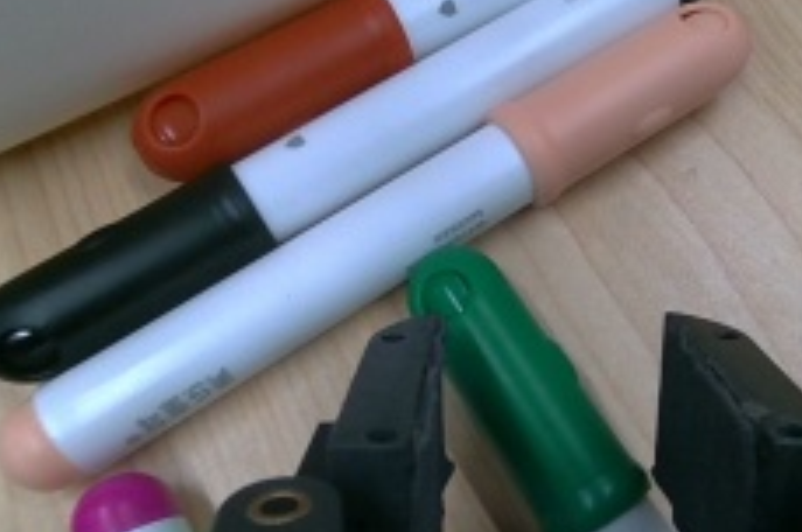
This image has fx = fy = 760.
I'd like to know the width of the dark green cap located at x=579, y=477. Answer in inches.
0.6 inches.
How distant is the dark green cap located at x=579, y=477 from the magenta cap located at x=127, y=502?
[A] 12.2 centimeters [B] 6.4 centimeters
[B]
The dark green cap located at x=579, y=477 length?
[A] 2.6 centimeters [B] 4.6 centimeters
[B]
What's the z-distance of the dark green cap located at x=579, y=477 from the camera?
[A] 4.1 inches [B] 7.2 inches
[A]
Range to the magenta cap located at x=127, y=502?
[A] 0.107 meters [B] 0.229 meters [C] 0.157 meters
[A]
